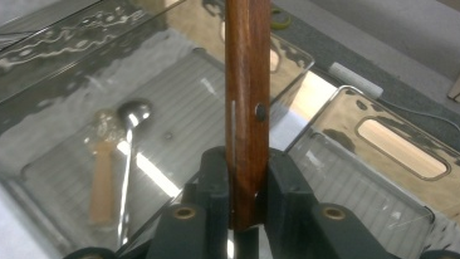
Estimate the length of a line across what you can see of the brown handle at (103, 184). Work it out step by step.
Real size ≈ 8.3 cm
Endpoints: (100, 224), (107, 140)
Size in the image = √((107 − 100)² + (224 − 140)²) = 84 px
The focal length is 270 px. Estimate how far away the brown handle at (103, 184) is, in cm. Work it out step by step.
Depth = focal length × real size / size in the image = 270 × 8.3 / 84 = 26.7 cm
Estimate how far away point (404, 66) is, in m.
1.44
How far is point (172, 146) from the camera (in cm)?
28.7
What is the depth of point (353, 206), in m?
0.27
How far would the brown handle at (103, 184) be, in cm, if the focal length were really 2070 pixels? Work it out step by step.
Depth = focal length × real size / size in the image = 2070 × 8.3 / 84 = 204.5 cm
